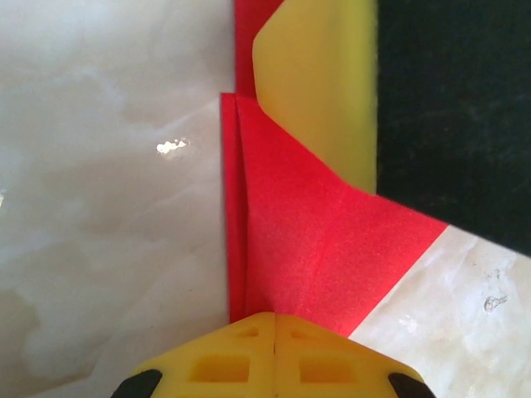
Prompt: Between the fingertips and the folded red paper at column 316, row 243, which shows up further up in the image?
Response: the folded red paper at column 316, row 243

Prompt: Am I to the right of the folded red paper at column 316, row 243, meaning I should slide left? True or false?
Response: false

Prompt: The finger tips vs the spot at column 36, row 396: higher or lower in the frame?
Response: higher

